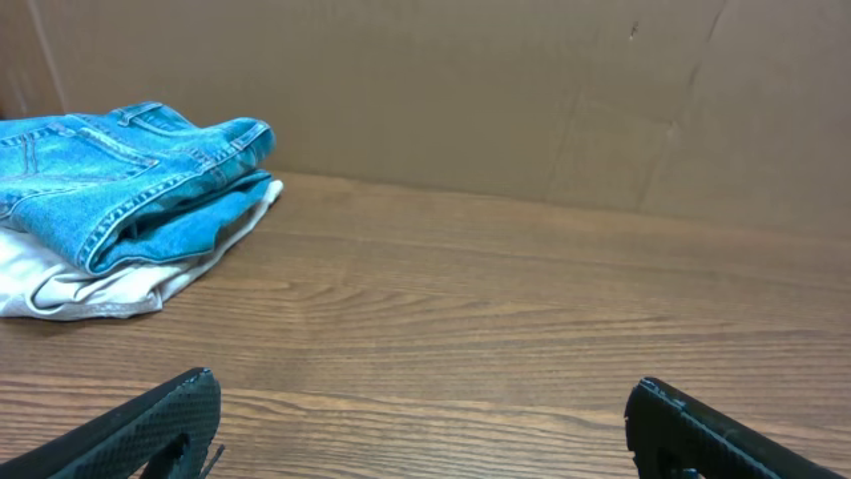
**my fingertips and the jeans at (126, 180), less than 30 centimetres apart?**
Nope

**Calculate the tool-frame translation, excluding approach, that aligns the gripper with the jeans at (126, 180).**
Left: 25.1 centimetres / down: 4.0 centimetres

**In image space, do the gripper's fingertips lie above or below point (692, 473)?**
Above

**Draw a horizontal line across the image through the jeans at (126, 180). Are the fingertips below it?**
Yep

